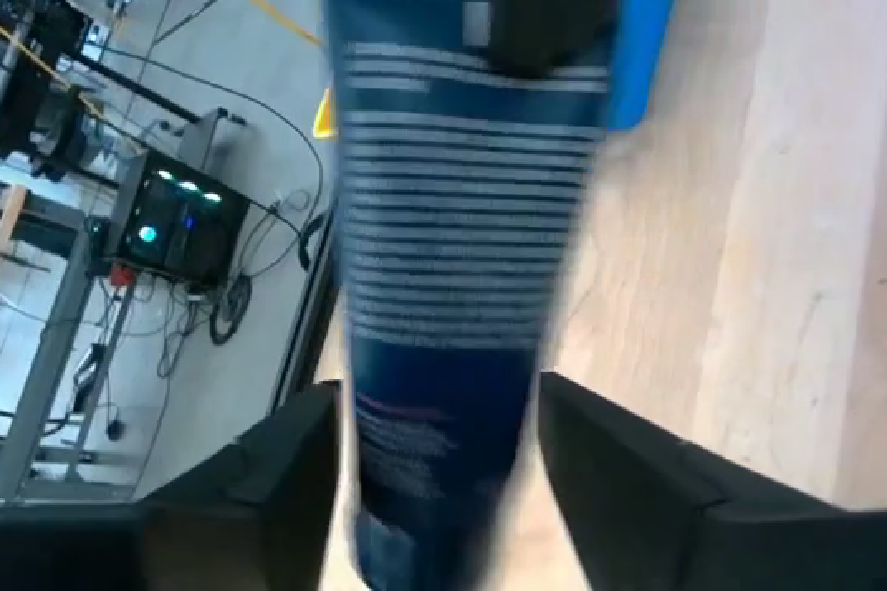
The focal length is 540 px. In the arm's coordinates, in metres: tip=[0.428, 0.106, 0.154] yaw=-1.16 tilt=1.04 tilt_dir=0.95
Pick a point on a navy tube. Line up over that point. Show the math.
Navy tube: at (457, 310)
Going straight down, the gripper lands at: (675, 482)
Offset right in the image ≈ 0.024 m (measured parallel to the ground, though from here the point appears left of the landing spot)
Offset up in the image ≈ 0.002 m
Image right, in the arm's axes = (cos(yaw), sin(yaw)) = (cos(-1.16), sin(-1.16)) = (0.399, -0.917)
Image up, in the arm's axes = (-sin(yaw), cos(yaw)) = (0.917, 0.399)
Move = offset right · image right + offset up · image up = 0.024 · (0.399, -0.917) + 0.002 · (0.917, 0.399) = (0.011, -0.021) m
Goal = tip + move = (0.428, 0.106) + (0.011, -0.021) = (0.439, 0.085) m
Length of the move = √(0.011² + (-0.021)²) = 0.024 m
Already lined up (within 0.02 m)? 0.024 ≥ 0.02, so no
